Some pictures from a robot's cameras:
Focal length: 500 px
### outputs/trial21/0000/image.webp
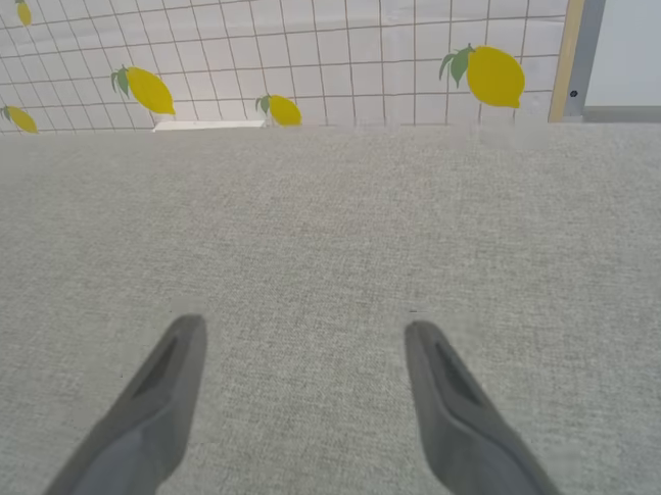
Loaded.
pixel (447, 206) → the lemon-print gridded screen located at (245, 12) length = 0.686 m
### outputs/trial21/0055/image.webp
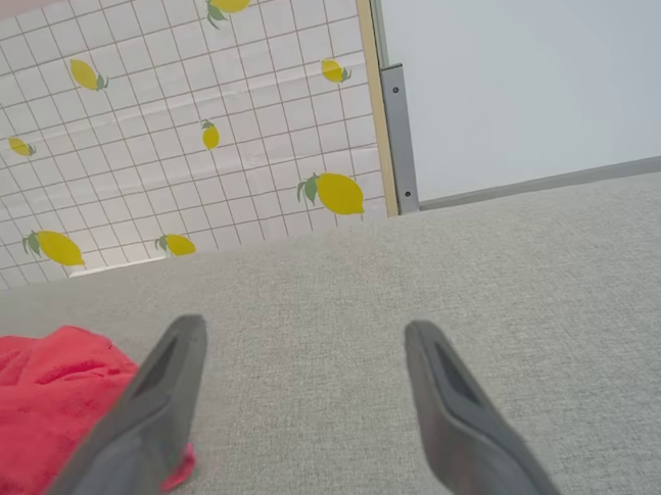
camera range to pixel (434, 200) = 1.146 m
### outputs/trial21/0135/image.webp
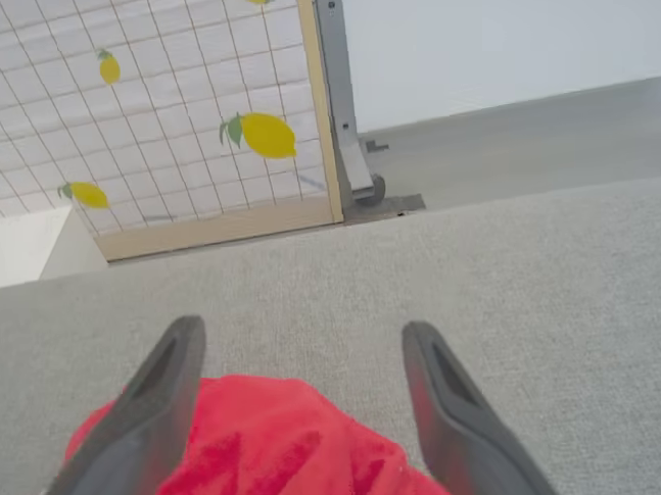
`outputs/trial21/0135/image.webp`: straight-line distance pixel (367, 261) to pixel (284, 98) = 0.521 m
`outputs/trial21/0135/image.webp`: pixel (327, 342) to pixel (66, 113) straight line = 0.689 m
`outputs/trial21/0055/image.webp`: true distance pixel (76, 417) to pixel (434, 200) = 1.022 m
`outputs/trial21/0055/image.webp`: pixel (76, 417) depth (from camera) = 0.196 m
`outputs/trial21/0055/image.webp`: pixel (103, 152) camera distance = 0.916 m
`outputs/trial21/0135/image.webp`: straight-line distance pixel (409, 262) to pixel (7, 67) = 0.705 m
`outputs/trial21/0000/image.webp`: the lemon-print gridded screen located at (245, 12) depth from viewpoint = 0.799 m
